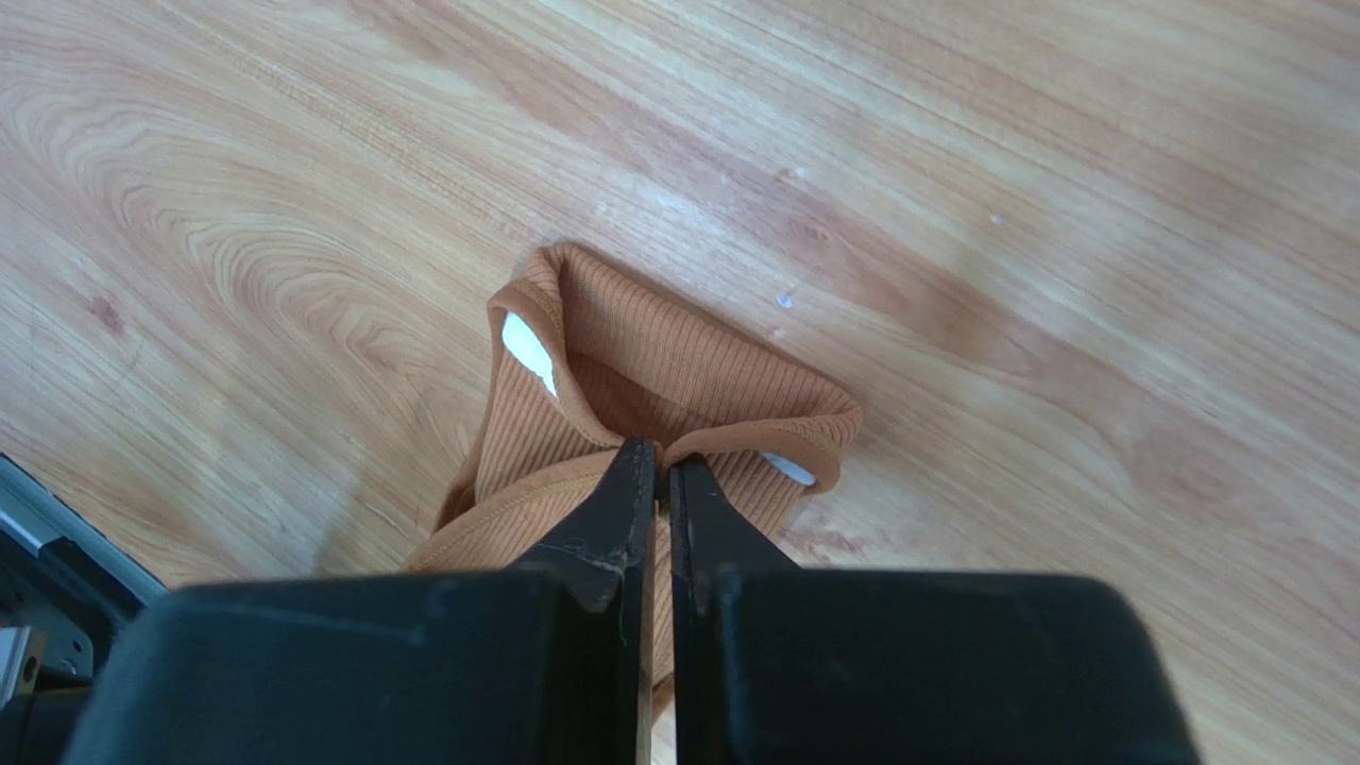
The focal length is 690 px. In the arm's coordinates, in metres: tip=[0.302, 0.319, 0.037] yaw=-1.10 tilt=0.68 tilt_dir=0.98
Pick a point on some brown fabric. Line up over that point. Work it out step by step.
Brown fabric: at (663, 380)
Spot straight below the gripper: (701, 425)
Error right in the image ≈ -0.008 m
Error up in the image ≈ 0.013 m
Image right, in the arm's axes = (cos(yaw), sin(yaw)) = (cos(-1.10), sin(-1.10)) = (0.454, -0.891)
Image up, in the arm's axes = (-sin(yaw), cos(yaw)) = (0.891, 0.454)
Move = error right × image right + error up × image up = -0.008 × (0.454, -0.891) + 0.013 × (0.891, 0.454) = (0.008, 0.013) m
Target = tip + move = (0.302, 0.319) + (0.008, 0.013) = (0.310, 0.332) m
Distance to move = √(0.008² + 0.013²) = 0.015 m
Lined up to begin with (within 0.02 m)? 0.015 < 0.02, so yes
